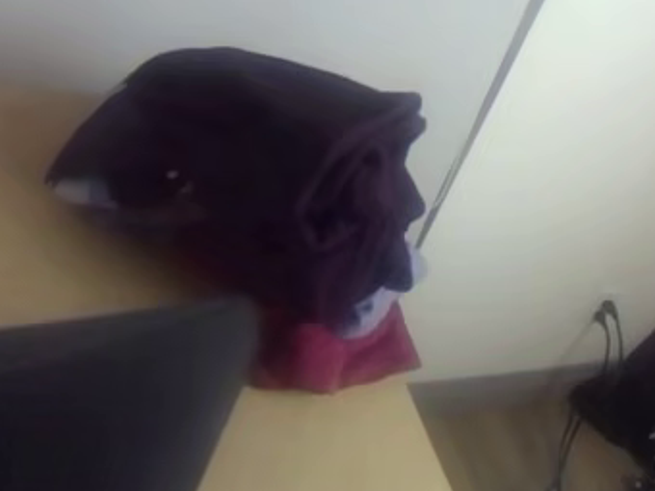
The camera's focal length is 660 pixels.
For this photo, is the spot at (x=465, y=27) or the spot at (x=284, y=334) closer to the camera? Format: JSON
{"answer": "spot at (x=284, y=334)"}
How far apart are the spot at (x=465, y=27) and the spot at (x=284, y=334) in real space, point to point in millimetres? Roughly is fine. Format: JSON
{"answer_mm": 539}
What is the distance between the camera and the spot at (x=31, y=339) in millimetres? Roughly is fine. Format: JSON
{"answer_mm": 69}
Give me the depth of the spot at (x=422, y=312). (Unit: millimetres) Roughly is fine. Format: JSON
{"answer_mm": 1242}
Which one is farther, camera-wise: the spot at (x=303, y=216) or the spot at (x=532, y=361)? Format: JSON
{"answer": "spot at (x=532, y=361)"}
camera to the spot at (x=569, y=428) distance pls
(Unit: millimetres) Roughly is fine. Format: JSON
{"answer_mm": 1577}
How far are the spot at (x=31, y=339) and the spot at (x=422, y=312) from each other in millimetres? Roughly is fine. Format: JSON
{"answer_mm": 1197}
